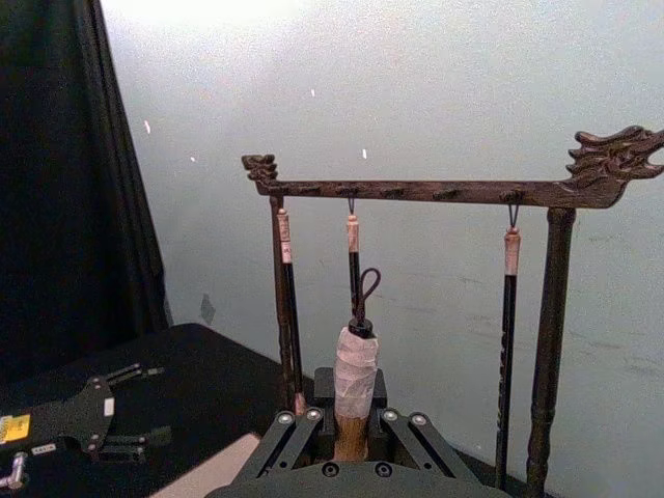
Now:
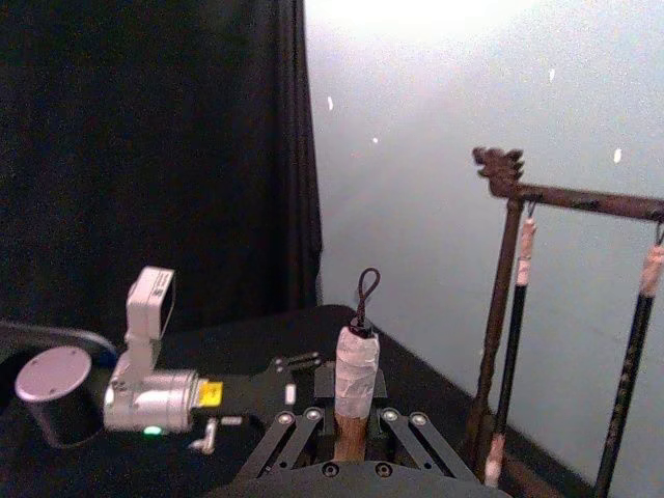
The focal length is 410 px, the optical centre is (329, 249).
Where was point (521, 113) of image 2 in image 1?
[298, 126]
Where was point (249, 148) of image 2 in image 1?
[66, 180]
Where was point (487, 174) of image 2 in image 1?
[253, 177]
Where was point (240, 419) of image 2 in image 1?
[53, 445]
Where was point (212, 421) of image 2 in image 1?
[19, 455]
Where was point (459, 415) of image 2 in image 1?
hidden
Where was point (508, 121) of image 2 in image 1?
[291, 134]
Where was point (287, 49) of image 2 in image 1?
[95, 76]
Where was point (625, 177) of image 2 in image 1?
[371, 171]
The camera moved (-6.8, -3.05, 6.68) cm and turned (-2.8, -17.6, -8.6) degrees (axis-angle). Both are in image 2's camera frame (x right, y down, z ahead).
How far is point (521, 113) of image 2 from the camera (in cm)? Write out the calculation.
Match in image 1: (298, 126)
Lens distortion: small
With the camera's turn undone = (298, 126) rotated by (2.8, 17.6, 8.6) degrees = (447, 106)
Shift in x = 447 - 521 = -74 px
Pixels from centre = 447 - 329 = 118 px
Depth = (focal length * move right - pixels from centre * move ahead) / shift = (410 * (-6.8) - 118 * 6.68) / (-74) = (-2788 - 788.24) / (-74) = -3576.24 / (-74) = 48.3 cm
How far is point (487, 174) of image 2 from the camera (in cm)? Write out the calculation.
Match in image 1: (253, 177)
Lens distortion: small
With the camera's turn undone = (253, 177) rotated by (2.8, 17.6, 8.6) degrees = (393, 155)
Shift in x = 393 - 487 = -94 px
Pixels from centre = 393 - 329 = 64 px
Depth = (focal length * move right - pixels from centre * move ahead) / shift = (410 * (-6.8) - 64 * 6.68) / (-94) = (-2788 - 427.52) / (-94) = -3215.52 / (-94) = 34.2 cm
